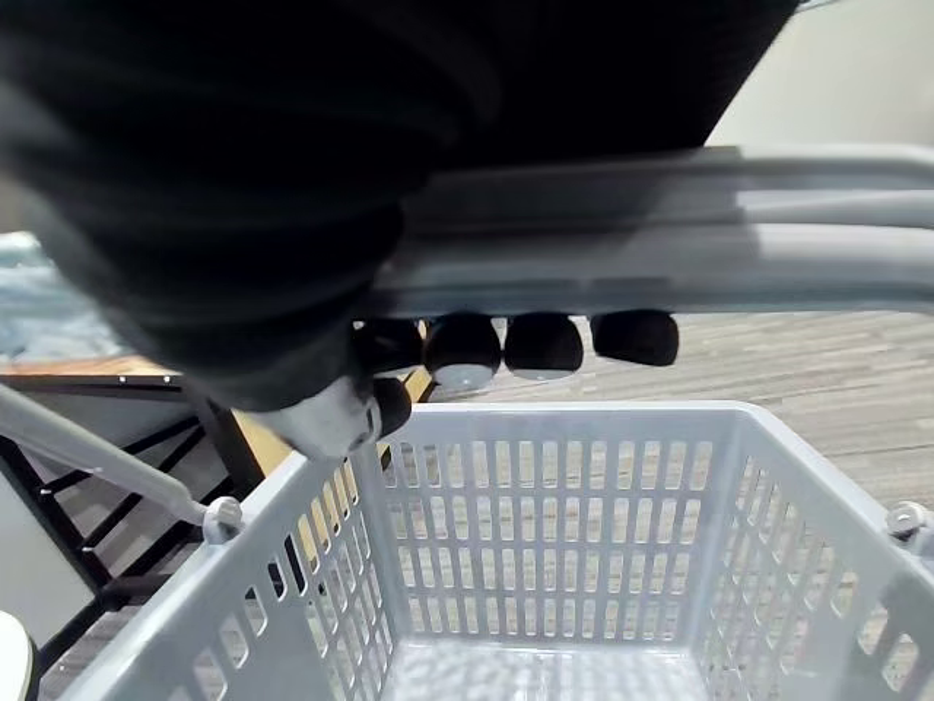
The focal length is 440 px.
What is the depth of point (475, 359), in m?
0.087
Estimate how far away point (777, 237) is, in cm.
6.8
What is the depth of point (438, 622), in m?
0.351
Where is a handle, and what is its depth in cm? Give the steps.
Position in the image: (728, 270)
Endpoints: (645, 159), (647, 308)
Apparent size = sqrt((647 - 645)**2 + (308 - 159)**2) = 149 px
Actual size ~ 2.3 cm
Distance = focal length * actual size / apparent size = 440 * 2.3 / 149 = 6.8 cm
